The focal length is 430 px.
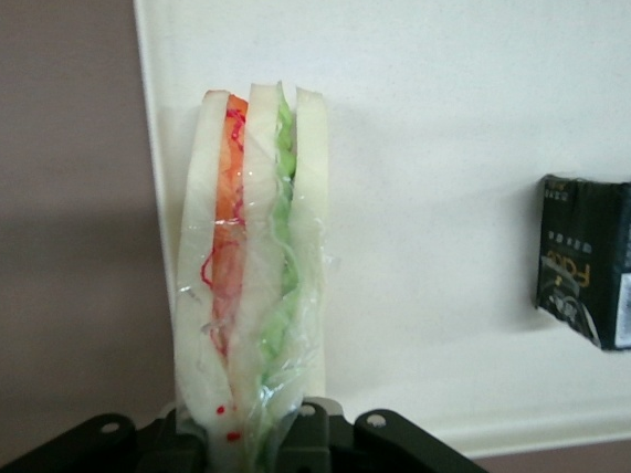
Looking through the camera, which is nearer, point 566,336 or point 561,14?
point 561,14

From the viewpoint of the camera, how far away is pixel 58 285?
0.21 m

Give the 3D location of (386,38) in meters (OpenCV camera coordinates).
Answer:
(0.033, -0.094, 0.202)

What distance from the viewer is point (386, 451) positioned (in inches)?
4.05

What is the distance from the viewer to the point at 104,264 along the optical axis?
0.686 feet

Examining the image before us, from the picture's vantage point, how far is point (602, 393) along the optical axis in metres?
0.25

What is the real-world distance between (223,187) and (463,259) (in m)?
0.14

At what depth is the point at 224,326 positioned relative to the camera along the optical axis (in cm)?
11.3

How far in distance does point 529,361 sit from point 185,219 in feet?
0.69

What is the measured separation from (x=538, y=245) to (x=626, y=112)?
0.08 meters

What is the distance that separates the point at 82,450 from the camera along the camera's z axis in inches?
3.83

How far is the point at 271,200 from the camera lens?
128 mm

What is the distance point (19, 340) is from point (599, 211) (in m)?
0.28

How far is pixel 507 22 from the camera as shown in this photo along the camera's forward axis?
0.21m

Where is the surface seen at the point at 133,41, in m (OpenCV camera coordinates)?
(-0.082, -0.088, 0.194)

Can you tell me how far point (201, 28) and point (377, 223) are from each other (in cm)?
12.3

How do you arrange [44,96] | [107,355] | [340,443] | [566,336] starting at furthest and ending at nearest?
[566,336]
[107,355]
[44,96]
[340,443]

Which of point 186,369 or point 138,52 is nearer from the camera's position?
point 186,369

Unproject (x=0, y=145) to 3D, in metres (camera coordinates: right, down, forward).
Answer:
(-0.144, -0.042, 0.196)

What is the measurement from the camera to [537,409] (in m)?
0.25

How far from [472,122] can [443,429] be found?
6.67 inches

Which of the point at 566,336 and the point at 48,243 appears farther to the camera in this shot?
the point at 566,336

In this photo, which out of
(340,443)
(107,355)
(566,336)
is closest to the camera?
(340,443)
